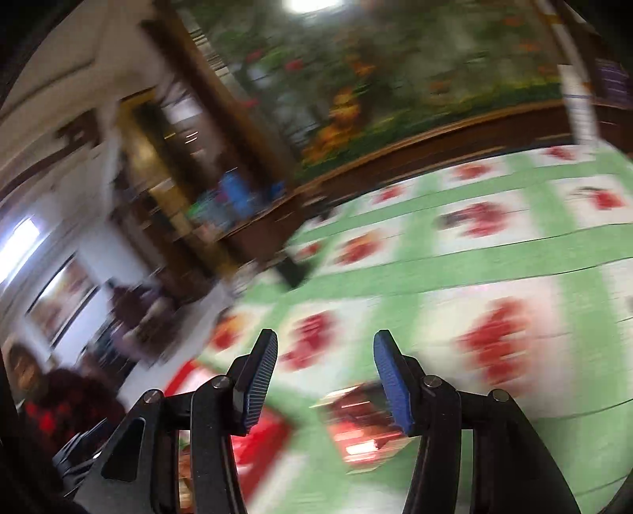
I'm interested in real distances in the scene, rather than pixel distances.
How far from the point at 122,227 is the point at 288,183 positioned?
14.360ft

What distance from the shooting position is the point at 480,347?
15.9cm

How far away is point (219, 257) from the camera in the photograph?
2155 millimetres

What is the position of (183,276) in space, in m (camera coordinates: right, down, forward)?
(-2.162, 0.071, 3.343)

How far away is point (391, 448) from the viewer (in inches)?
5.29

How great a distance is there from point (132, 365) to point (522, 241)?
468.7 centimetres

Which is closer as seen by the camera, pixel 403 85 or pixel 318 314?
pixel 318 314

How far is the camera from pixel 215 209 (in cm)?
168.2

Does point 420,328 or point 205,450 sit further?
point 420,328

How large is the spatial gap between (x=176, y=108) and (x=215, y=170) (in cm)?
178.0

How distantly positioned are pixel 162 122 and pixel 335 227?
2.352 m

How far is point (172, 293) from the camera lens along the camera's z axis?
3.629m

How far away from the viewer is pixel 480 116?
750 mm

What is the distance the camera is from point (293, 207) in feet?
4.941

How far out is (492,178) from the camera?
0.326m

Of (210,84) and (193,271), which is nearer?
(210,84)

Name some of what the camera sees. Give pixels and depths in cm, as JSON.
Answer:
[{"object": "dark red packet", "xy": [364, 427], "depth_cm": 15.2}]

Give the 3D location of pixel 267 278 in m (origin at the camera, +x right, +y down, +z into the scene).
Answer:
(-0.118, 0.013, 0.511)
